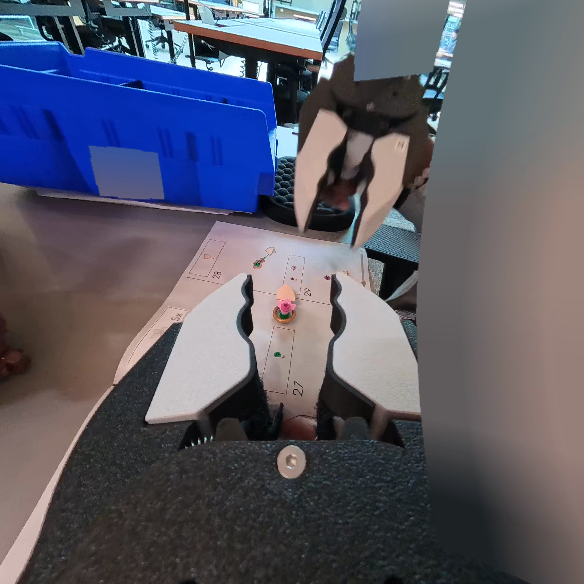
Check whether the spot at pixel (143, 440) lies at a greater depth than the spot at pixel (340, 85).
No.
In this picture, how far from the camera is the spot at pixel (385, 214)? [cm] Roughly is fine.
18
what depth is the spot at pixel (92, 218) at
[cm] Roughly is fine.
26
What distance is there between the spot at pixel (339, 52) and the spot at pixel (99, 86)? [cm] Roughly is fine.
510
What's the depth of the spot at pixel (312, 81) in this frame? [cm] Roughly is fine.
181
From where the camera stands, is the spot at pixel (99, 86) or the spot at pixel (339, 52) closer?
spot at pixel (99, 86)
